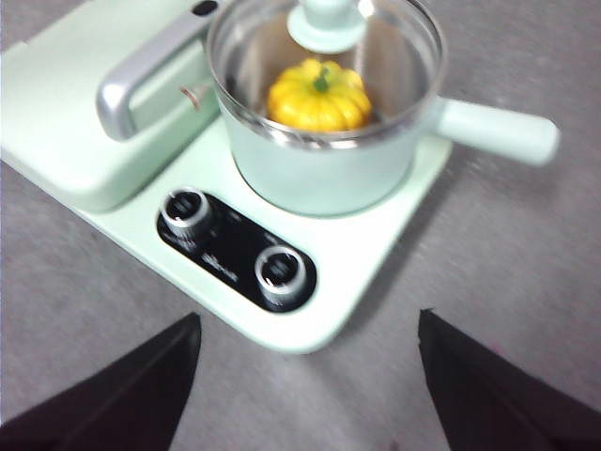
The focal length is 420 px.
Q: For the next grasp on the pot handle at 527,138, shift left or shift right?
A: right
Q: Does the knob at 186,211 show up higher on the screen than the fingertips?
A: yes
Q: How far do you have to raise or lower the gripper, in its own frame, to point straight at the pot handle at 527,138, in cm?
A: up 2.3
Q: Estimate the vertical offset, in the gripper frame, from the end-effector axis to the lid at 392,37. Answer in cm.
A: up 8.7
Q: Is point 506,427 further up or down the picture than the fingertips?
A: down
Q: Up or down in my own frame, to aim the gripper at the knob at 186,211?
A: down
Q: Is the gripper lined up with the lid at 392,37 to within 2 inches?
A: no
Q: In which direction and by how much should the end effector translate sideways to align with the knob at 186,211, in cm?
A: left 8.7
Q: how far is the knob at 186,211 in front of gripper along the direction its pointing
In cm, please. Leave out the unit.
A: 18.1
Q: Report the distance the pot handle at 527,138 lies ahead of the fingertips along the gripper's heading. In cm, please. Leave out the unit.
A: 17.8
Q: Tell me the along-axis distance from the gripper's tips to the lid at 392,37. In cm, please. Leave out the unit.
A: 23.0
